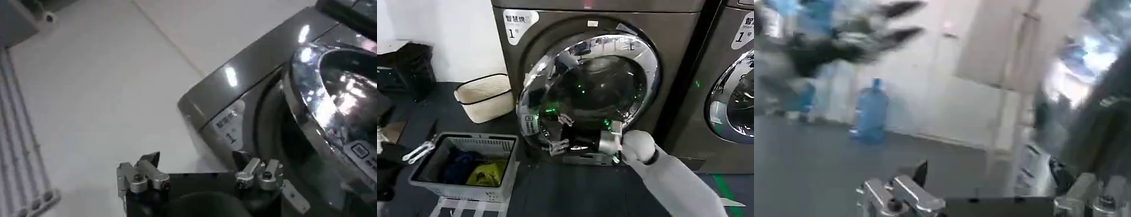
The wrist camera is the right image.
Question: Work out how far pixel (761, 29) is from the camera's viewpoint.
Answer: Approx. 475 mm

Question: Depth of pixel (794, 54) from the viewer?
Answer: Approx. 479 mm

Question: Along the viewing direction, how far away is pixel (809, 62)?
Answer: Approx. 485 mm

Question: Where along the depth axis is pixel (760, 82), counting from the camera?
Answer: Approx. 484 mm

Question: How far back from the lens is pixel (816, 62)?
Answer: Approx. 486 mm

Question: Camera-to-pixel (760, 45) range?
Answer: Approx. 475 mm

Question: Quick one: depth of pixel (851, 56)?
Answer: Approx. 481 mm

